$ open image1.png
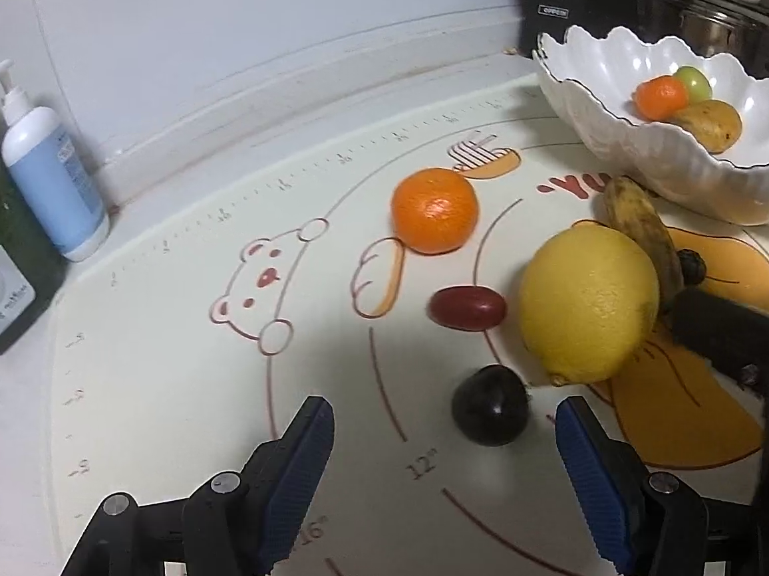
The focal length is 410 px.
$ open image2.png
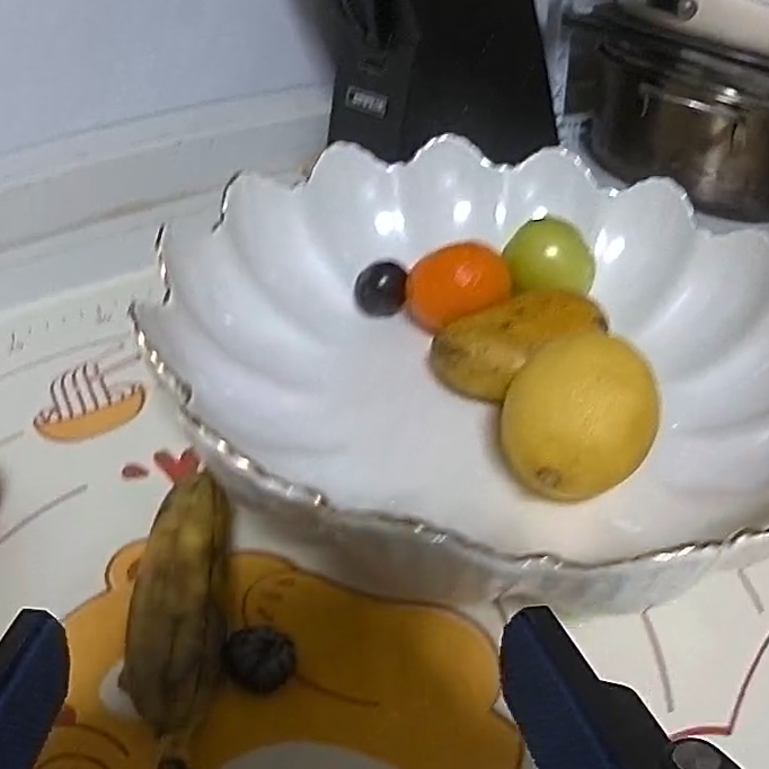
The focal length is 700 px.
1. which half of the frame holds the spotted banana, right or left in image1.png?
right
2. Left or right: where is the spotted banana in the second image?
left
